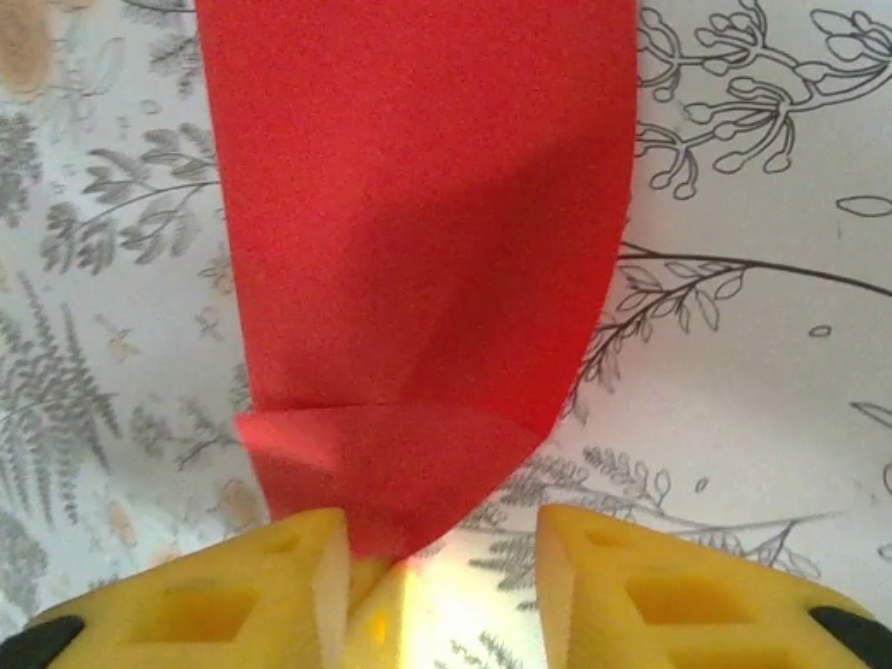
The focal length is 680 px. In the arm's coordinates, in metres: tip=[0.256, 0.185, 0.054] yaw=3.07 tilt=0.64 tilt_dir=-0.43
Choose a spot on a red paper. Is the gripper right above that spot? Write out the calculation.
Red paper: at (420, 35)
Going straight down, the gripper lands at: (574, 426)
Error right in the picture ≈ -0.031 m
Error up in the picture ≈ 0.073 m
Picture right, in the arm's axes = (cos(yaw), sin(yaw)) = (cos(3.07), sin(3.07)) = (-0.997, 0.072)
Picture up, in the arm's axes = (-sin(yaw), cos(yaw)) = (-0.072, -0.997)
Move = error right * picture right + error up * picture up = -0.031 * (-0.997, 0.072) + 0.073 * (-0.072, -0.997) = (0.026, -0.075) m
Target = tip + move = (0.256, 0.185) + (0.026, -0.075) = (0.282, 0.110) m
Distance to move = sqrt(0.026^2 + (-0.075)^2) = 0.079 m
Lined up (within 0.02 m)? 0.079 >= 0.02, so no
